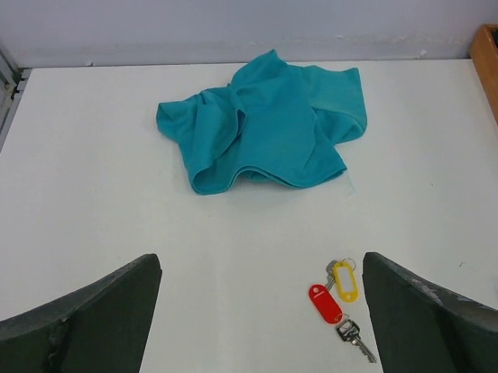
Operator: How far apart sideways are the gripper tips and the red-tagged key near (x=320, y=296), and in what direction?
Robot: right 65 mm
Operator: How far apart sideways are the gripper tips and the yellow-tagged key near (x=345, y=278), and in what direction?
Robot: right 96 mm
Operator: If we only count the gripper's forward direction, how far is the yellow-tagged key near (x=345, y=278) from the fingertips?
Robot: 123 mm
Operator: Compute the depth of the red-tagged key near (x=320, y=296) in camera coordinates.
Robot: 394 mm
